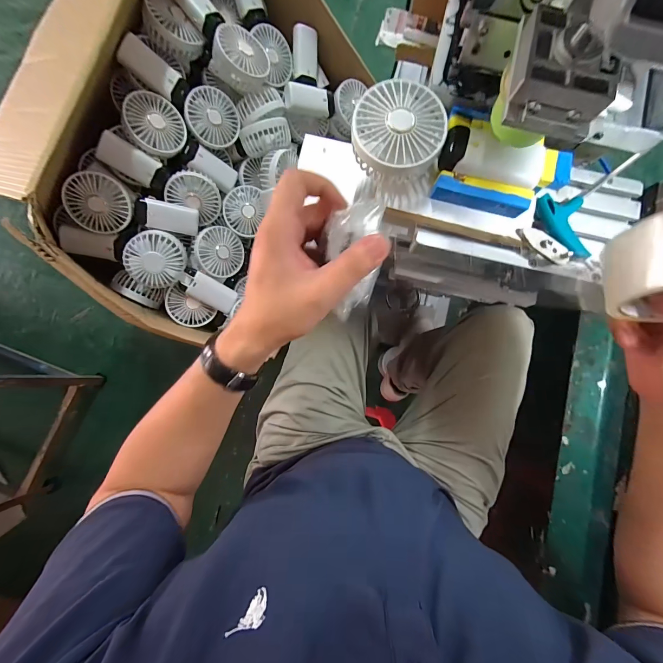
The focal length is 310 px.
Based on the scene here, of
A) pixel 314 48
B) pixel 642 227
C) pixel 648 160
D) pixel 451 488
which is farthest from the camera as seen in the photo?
pixel 648 160

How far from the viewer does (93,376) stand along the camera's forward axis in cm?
108.3

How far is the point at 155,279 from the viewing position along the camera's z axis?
1.663 feet

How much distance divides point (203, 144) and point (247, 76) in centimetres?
13.2

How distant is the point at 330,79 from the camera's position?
2.065 ft

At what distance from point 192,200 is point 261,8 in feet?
1.16

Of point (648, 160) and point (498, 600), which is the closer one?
point (498, 600)

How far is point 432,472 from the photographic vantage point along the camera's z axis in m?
0.51

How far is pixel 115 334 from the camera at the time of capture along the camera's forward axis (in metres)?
1.16

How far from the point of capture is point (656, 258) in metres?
0.21

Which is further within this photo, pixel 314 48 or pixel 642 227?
pixel 314 48

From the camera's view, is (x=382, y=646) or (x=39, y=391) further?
(x=39, y=391)

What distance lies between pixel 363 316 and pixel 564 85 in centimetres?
39.3

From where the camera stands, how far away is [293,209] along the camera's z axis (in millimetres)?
233

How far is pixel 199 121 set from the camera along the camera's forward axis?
52.8cm

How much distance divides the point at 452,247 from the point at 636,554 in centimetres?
35.7

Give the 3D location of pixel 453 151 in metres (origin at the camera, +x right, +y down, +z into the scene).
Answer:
(0.117, -0.173, 0.300)

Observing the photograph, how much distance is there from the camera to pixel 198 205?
21.47 inches

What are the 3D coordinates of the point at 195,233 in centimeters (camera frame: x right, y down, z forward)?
(-24.0, -17.3, 54.8)

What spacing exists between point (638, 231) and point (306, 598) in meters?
0.33

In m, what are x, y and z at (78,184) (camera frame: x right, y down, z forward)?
(-0.377, -0.219, 0.464)

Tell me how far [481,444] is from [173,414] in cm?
44.4

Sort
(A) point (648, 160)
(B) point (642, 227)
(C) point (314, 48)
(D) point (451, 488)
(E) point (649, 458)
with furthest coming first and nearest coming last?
(A) point (648, 160) → (C) point (314, 48) → (D) point (451, 488) → (E) point (649, 458) → (B) point (642, 227)
